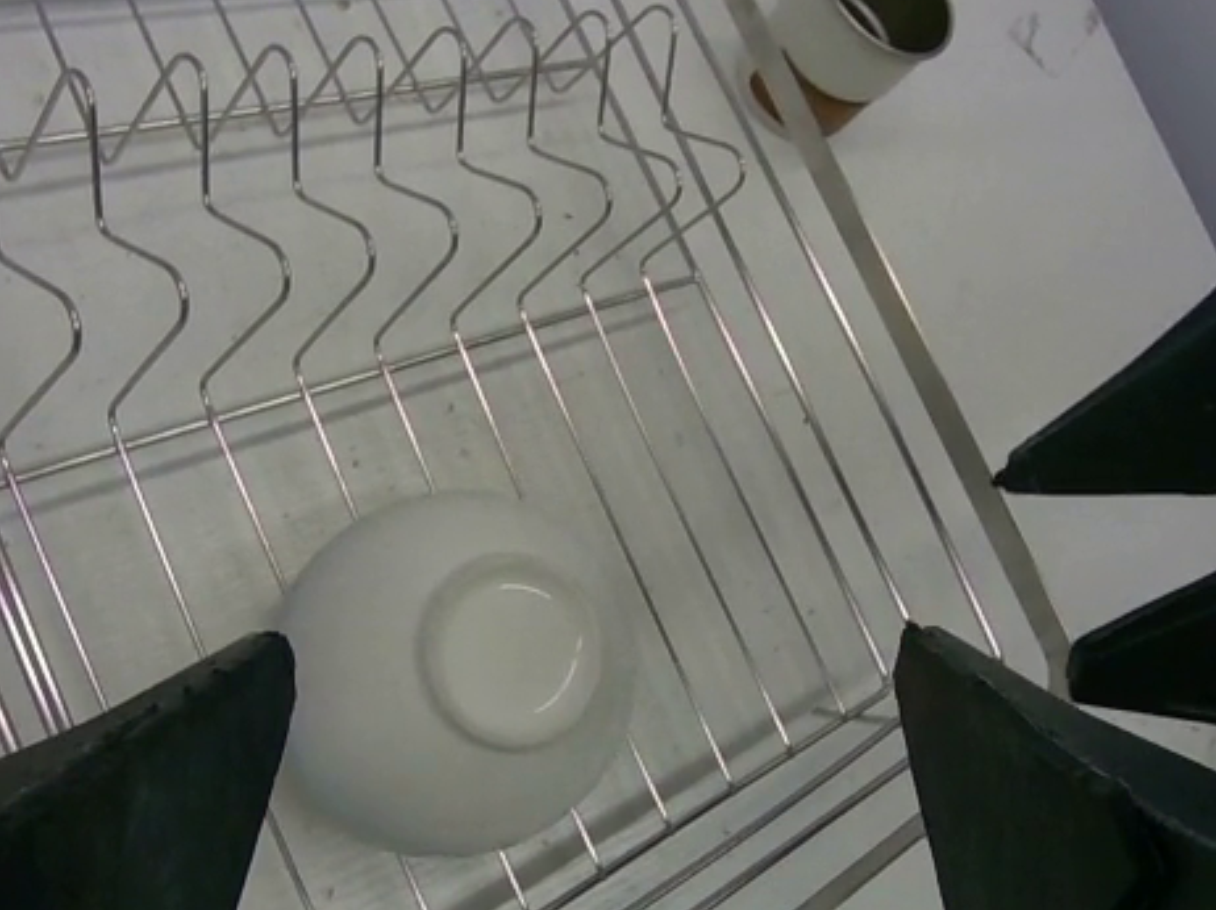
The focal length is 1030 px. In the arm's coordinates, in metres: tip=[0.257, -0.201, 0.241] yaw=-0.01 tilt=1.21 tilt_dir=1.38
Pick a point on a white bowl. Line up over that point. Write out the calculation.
White bowl: pixel (456, 629)
Where the gripper would land: (391, 714)
Error right in the image ≈ 0.016 m
Error up in the image ≈ 0.024 m
Image right, in the arm's axes = (cos(yaw), sin(yaw)) = (cos(-0.01), sin(-0.01)) = (1.000, -0.010)
Image up, in the arm's axes = (-sin(yaw), cos(yaw)) = (0.010, 1.000)
Move = error right * image right + error up * image up = 0.016 * (1.000, -0.010) + 0.024 * (0.010, 1.000) = (0.016, 0.024) m
New position = tip + move = (0.257, -0.201) + (0.016, 0.024) = (0.273, -0.177) m
Length of the move = sqrt(0.016^2 + 0.024^2) = 0.029 m
Lined up before the move (within 0.02 m)? 0.029 >= 0.02, so no
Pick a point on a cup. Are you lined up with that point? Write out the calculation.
Cup: pixel (872, 43)
Where the gripper would land: (391, 714)
Error right in the image ≈ 0.191 m
Error up in the image ≈ 0.301 m
Image right, in the arm's axes = (cos(yaw), sin(yaw)) = (cos(-0.01), sin(-0.01)) = (1.000, -0.010)
Image up, in the arm's axes = (-sin(yaw), cos(yaw)) = (0.010, 1.000)
Move = error right * image right + error up * image up = 0.191 * (1.000, -0.010) + 0.301 * (0.010, 1.000) = (0.194, 0.299) m
New position = tip + move = (0.257, -0.201) + (0.194, 0.299) = (0.451, 0.098) m
Length of the move = sqrt(0.194^2 + 0.299^2) = 0.356 m
Lined up (within 0.02 m)? 0.356 >= 0.02, so no
